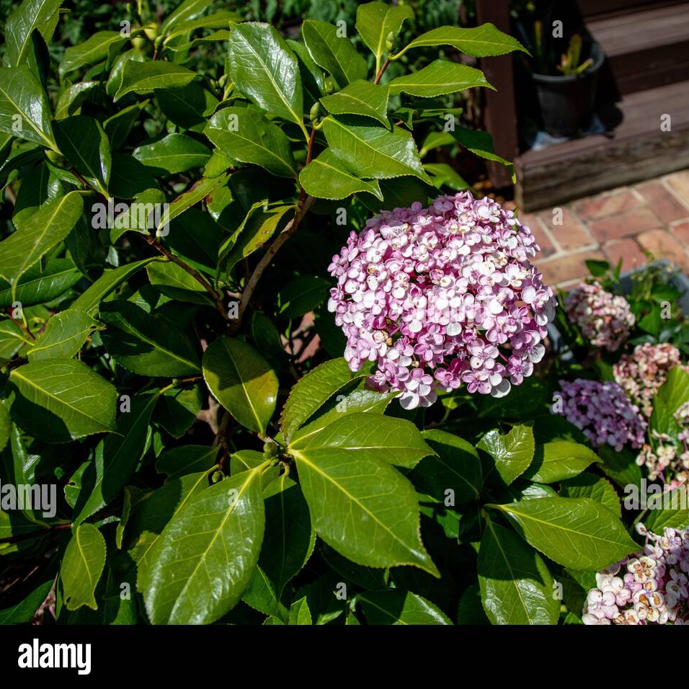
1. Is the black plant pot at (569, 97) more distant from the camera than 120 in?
nope
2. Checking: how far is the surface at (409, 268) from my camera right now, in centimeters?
about 76.7 cm
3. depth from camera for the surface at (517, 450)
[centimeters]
about 80.5 cm
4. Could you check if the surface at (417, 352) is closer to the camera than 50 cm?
nope
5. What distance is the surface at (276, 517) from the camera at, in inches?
about 28.0 in
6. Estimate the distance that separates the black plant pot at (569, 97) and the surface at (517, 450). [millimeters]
about 1245 mm
